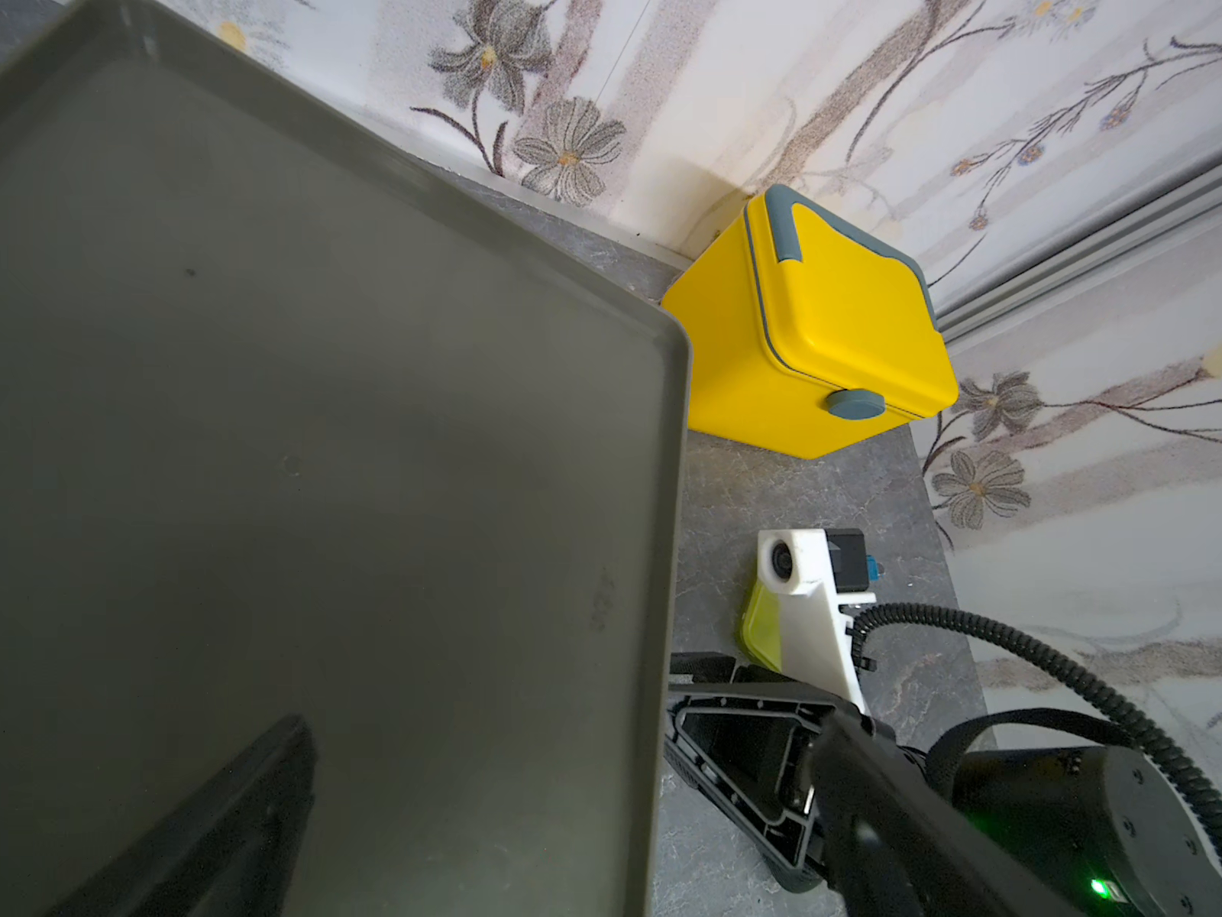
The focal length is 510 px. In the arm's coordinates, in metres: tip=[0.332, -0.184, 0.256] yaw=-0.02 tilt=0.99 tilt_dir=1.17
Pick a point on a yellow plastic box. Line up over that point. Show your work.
Yellow plastic box: pixel (803, 310)
Spot straight below the gripper: (481, 732)
Gap right in the image: about 0.253 m
Gap up in the image: about 0.249 m
Image right, in the arm's axes = (cos(yaw), sin(yaw)) = (cos(-0.02), sin(-0.02)) = (1.000, -0.020)
Image up, in the arm's axes = (-sin(yaw), cos(yaw)) = (0.020, 1.000)
Move = gap right * image right + gap up * image up = 0.253 * (1.000, -0.020) + 0.249 * (0.020, 1.000) = (0.258, 0.244) m
Target = tip + move = (0.332, -0.184) + (0.258, 0.244) = (0.590, 0.060) m
Distance to move = sqrt(0.258^2 + 0.244^2) = 0.355 m
Lined up before the move (within 0.02 m)? 0.355 >= 0.02, so no
